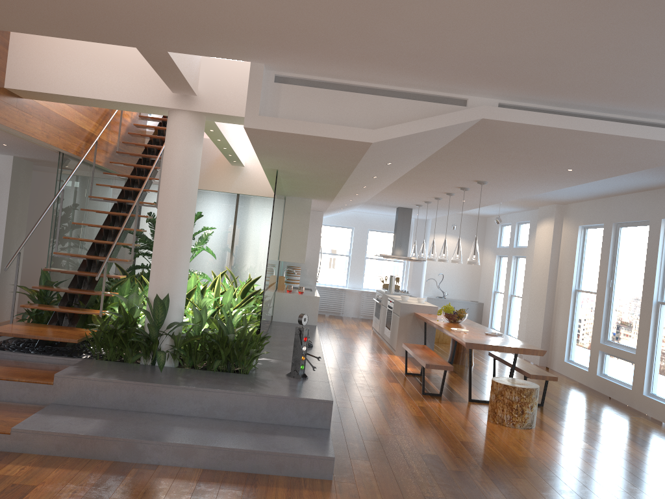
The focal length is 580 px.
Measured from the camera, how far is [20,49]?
487 centimetres

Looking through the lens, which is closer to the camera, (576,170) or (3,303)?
(576,170)

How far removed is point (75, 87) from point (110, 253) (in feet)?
4.92

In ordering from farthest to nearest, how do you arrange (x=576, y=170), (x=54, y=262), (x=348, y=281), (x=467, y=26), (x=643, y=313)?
(x=348, y=281) → (x=643, y=313) → (x=54, y=262) → (x=576, y=170) → (x=467, y=26)

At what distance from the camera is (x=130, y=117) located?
8304 millimetres

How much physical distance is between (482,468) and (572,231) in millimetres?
5870

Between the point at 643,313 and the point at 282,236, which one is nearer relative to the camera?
the point at 643,313

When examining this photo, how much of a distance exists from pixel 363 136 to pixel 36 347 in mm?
3580

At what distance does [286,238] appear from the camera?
343 inches

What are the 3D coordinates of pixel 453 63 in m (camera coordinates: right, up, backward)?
(0.73, 1.12, -3.47)

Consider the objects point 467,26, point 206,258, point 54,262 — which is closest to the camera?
point 467,26

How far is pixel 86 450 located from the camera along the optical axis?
3.72 meters

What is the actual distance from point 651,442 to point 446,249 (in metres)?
3.56

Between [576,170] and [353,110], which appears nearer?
[353,110]

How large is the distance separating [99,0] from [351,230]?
36.4 feet

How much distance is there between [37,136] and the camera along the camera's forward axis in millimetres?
5540

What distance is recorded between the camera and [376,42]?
3266 mm

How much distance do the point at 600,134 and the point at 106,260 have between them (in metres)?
4.25

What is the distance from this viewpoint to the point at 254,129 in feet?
12.8

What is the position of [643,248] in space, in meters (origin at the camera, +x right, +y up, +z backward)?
(3.98, 0.01, -7.37)

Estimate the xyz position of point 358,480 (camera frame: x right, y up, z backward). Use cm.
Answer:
(17, -154, -385)

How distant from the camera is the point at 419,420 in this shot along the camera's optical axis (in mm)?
5470

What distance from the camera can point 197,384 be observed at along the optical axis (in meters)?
4.45
